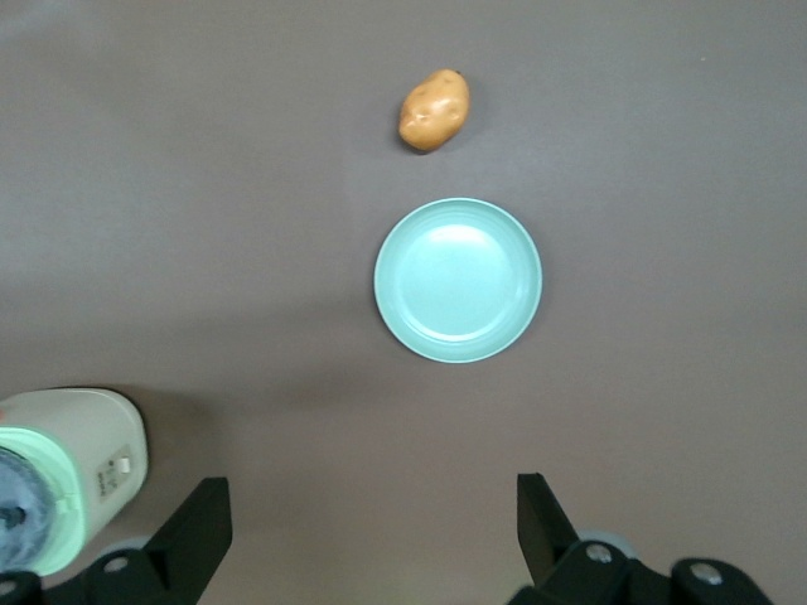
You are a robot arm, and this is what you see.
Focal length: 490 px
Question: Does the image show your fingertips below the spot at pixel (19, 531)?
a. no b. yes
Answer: a. no

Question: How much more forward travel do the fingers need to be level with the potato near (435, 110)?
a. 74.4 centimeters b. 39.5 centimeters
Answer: b. 39.5 centimeters

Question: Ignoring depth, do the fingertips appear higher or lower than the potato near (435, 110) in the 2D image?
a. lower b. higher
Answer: a. lower

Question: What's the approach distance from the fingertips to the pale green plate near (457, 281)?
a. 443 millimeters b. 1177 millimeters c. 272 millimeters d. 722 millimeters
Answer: a. 443 millimeters

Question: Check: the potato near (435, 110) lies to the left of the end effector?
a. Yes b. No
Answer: b. No

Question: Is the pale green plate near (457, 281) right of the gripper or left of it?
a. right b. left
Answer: a. right

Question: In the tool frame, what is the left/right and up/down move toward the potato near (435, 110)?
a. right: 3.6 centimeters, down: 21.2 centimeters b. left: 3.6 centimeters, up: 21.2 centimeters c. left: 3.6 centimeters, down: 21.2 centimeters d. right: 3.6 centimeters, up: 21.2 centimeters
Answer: d. right: 3.6 centimeters, up: 21.2 centimeters

